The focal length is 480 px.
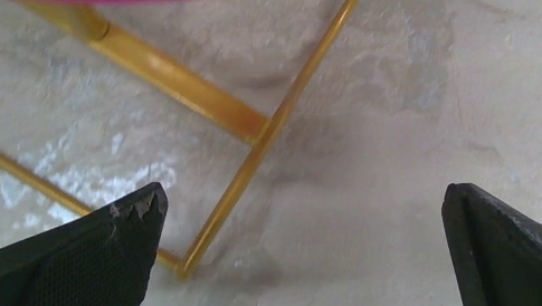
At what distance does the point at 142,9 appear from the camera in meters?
0.228

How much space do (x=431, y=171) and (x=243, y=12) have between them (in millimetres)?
118

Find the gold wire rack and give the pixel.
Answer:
(176, 86)

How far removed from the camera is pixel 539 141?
9.00 inches

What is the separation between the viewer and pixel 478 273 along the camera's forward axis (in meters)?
0.128

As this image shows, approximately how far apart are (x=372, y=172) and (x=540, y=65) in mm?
113

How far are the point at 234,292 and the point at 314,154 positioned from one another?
2.65 inches

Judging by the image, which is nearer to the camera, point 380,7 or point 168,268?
point 168,268

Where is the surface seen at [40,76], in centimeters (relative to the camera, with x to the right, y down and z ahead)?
(-9.8, -3.3, 21.9)

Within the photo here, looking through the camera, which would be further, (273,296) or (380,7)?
(380,7)

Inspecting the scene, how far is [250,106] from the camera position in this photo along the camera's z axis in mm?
222

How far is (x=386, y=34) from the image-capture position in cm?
23.4

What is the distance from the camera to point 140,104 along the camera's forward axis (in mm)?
219

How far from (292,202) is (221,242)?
0.034 m

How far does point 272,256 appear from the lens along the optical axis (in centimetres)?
21.0

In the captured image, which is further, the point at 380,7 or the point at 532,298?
the point at 380,7

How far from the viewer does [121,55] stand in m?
0.220

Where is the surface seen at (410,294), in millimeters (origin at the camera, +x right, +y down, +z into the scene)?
(62, 62, 210)
